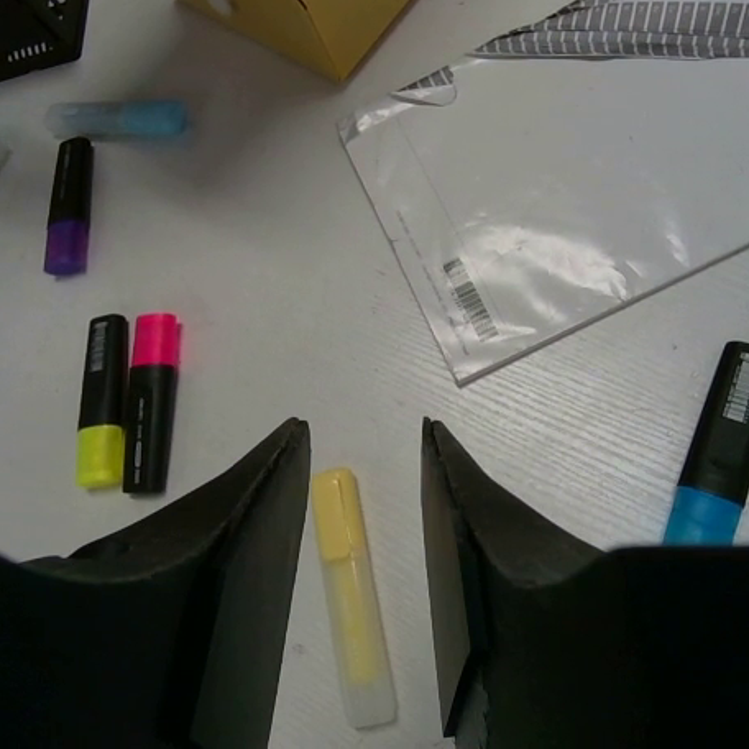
1. i need the depth for the blue-capped marker at pixel (725,449)
Round it.
~28 cm.
2. left or right to line up w/ the blue-capped marker at pixel (725,449)?
Right.
3. How far is the yellow highlighter at pixel (367,687) from the end of the gripper fingers? Round it.
~19 cm.
